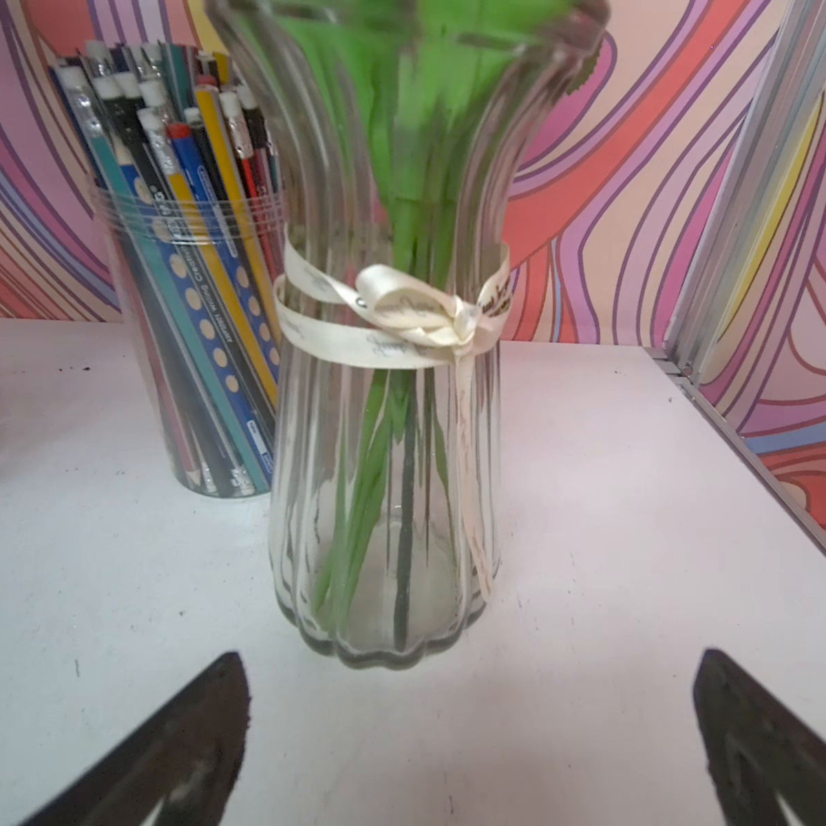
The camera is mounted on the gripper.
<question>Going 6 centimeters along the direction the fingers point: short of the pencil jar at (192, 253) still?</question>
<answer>yes</answer>
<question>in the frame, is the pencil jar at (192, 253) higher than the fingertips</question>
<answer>Yes.</answer>
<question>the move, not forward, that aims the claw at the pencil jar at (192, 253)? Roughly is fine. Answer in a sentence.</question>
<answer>Move the gripper 12 centimeters to the left and 6 centimeters up.</answer>
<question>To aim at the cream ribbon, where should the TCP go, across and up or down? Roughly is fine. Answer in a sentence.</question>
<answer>Slide 1 centimeter to the left and 5 centimeters up.</answer>
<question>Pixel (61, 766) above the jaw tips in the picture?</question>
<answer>No.</answer>
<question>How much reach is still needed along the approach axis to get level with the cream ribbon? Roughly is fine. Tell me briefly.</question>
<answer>The cream ribbon: 5 centimeters.</answer>
